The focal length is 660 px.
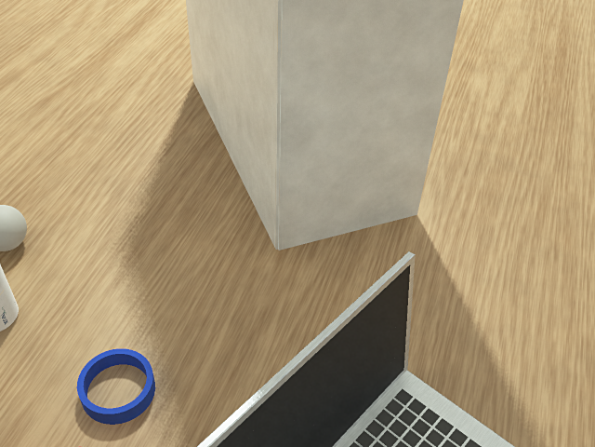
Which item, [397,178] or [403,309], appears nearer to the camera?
[403,309]

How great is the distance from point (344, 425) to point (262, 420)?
0.18 metres

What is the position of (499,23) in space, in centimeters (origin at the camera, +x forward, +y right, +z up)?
(150.5, 45.4, 44.9)

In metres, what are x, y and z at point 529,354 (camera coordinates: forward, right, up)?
(0.868, 0.300, -0.169)

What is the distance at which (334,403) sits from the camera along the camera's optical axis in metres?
0.70

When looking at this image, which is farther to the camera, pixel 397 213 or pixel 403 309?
pixel 397 213

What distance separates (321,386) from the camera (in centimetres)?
66.1

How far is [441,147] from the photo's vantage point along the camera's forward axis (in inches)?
46.25

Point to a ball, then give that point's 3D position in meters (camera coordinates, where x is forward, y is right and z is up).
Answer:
(2,227), at (0.922, -0.421, -0.006)

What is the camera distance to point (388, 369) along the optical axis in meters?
0.78

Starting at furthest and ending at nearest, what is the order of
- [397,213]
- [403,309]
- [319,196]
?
[397,213] → [319,196] → [403,309]

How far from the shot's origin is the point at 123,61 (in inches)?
53.34

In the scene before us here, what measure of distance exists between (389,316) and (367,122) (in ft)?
0.93

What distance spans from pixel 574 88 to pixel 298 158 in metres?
0.72

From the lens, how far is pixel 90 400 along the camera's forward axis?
79.6 cm

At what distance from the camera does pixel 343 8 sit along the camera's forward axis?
29.39 inches

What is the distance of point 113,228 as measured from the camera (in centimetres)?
100.8

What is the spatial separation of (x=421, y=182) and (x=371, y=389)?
360 millimetres
